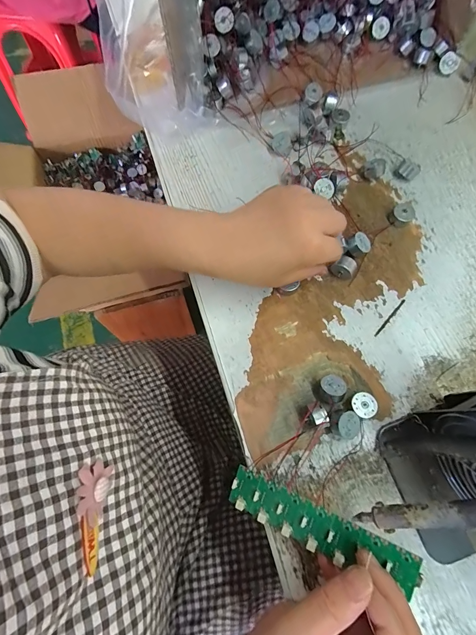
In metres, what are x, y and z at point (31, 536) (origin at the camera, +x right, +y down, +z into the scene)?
(-0.113, 0.121, 0.167)

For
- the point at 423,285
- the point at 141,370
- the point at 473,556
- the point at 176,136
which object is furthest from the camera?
the point at 141,370

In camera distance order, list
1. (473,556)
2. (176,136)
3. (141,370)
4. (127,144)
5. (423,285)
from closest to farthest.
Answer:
(473,556)
(423,285)
(176,136)
(141,370)
(127,144)

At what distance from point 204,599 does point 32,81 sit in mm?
998

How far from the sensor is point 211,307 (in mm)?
316

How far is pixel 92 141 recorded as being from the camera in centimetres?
73.3

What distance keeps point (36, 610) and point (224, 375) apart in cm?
19.1

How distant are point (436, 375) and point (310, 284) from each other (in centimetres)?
15.0

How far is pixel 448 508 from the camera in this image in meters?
0.160

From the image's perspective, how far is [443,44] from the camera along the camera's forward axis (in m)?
0.409

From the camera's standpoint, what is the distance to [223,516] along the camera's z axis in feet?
1.301

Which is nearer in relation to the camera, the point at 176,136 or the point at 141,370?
the point at 176,136

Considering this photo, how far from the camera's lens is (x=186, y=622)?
0.341m

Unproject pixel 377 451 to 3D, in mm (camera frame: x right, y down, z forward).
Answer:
(126, 121, 273)

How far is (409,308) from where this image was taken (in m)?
0.316

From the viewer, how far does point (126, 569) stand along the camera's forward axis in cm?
20.8

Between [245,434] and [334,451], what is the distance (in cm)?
8.1

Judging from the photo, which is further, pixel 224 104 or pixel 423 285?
pixel 224 104

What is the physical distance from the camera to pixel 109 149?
0.727 metres

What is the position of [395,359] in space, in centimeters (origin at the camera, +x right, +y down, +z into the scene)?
(15.5, 4.1, 29.9)

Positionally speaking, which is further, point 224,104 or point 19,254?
point 224,104

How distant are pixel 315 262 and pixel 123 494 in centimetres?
23.3

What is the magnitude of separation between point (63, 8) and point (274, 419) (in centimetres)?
127.1
